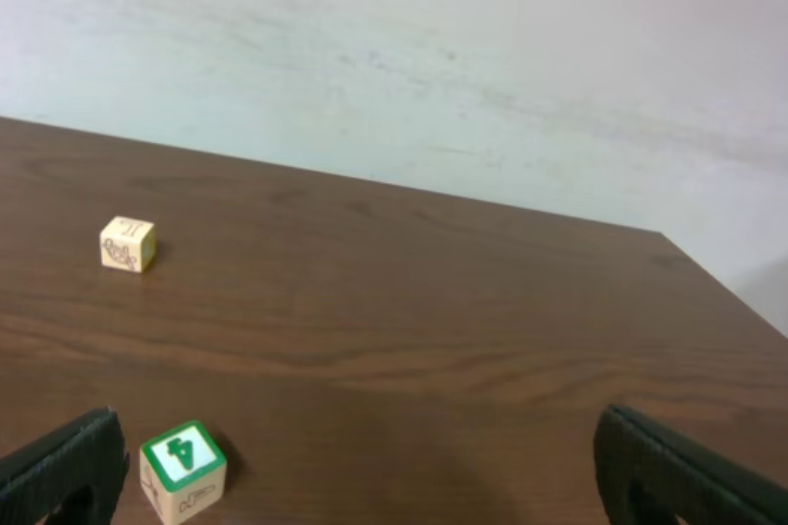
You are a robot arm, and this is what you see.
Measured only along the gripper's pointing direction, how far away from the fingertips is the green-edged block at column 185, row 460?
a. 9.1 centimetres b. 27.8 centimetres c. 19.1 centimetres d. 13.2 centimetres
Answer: a
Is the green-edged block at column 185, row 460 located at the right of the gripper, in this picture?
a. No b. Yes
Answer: a
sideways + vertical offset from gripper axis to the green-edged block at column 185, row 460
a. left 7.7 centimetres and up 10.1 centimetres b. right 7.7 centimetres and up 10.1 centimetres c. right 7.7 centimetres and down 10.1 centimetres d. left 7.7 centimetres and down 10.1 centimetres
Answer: d
